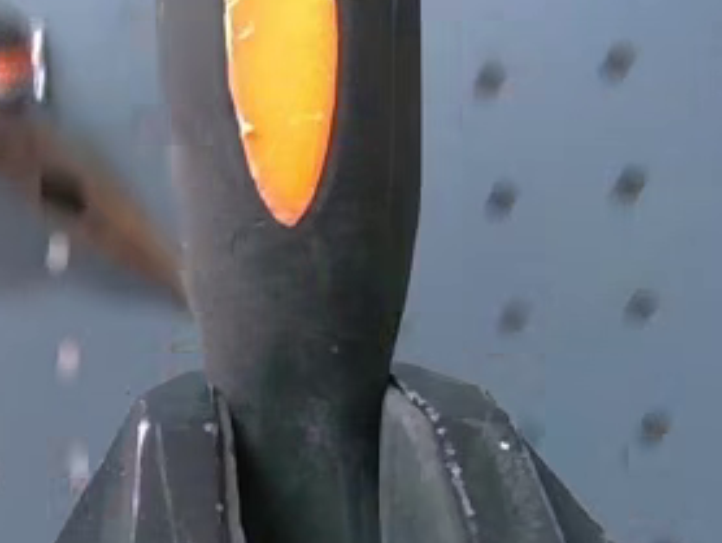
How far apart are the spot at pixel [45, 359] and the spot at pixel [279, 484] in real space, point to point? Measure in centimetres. 16.0
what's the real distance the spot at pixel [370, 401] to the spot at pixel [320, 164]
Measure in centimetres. 2.2
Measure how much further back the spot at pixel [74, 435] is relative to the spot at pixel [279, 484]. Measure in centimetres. 14.6
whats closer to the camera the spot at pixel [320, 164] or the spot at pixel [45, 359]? spot at pixel [320, 164]
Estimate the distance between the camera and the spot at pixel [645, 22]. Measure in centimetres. 21.9
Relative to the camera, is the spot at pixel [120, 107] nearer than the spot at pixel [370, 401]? Nope.
